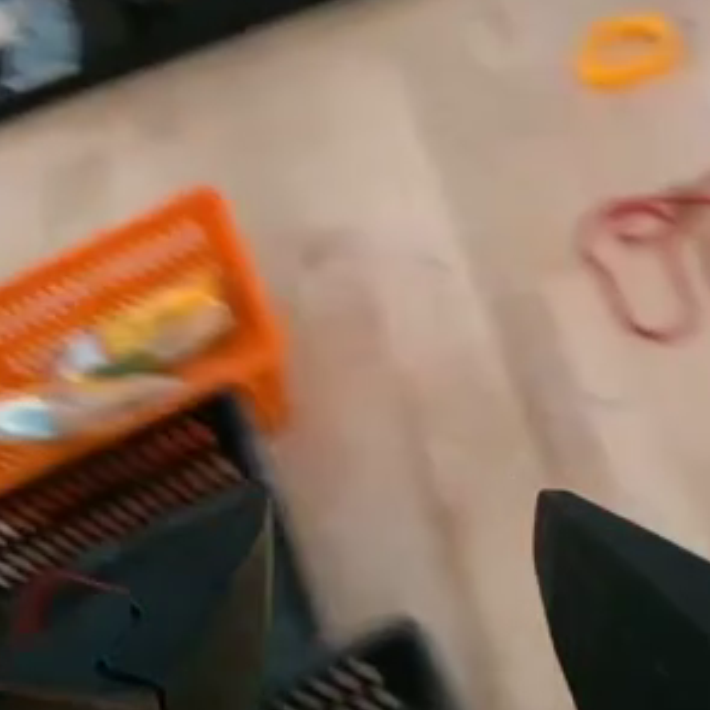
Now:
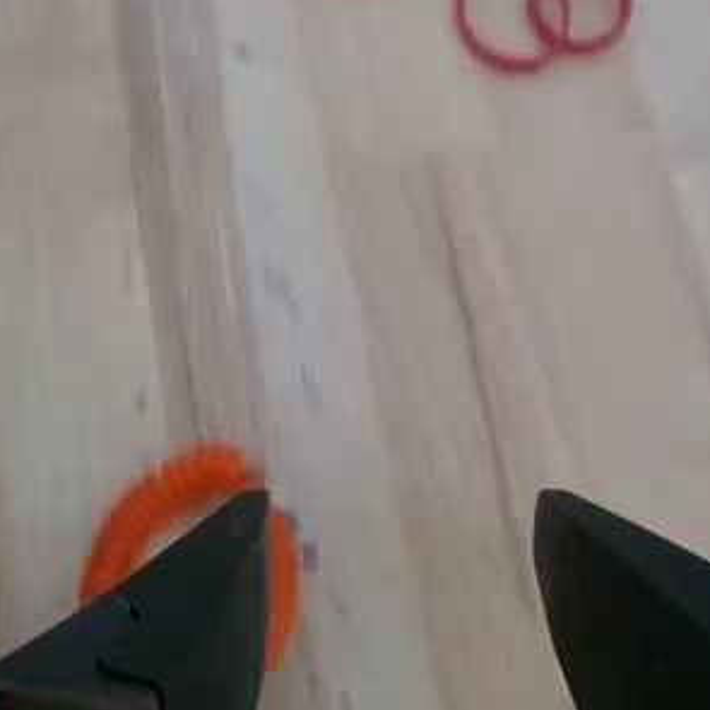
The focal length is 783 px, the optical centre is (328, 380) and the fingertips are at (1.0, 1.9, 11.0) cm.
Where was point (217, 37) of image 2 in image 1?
[584, 398]
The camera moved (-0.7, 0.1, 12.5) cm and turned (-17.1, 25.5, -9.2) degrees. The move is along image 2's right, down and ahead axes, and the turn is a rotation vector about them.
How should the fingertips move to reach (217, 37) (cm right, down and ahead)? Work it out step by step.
In image 1: (584, 398)
Lens distortion: small
Corrected for the turn = (584, 398) rotated by (17.1, -25.5, 9.2) degrees = (241, 173)
Shift in y = 173 − 37 = 136 px
Pixels from centre = 173 − 380 = -207 px
Depth = (focal length × move down − pixels from centre × move ahead) / shift = (783 × 0.1 − (-207) × 12.5) / 136 = (78.3 − (-2587.5)) / 136 = 2665.8 / 136 = 19.6 cm
Right of the camera = (x − centre x) × depth / focal length = (217 − 328) × 19.6 / 783 = -2.8 cm
Down from the camera = (y − centre y) × depth / focal length = (37 − 380) × 19.6 / 783 = -8.6 cm
From the fingertips = (right, down, depth) − fingertips = (-2.8, -8.6, 19.6) − (1.0, 1.9, 11.0) = (-3.8, -10.5, 8.6) cm
Between the fingers? no
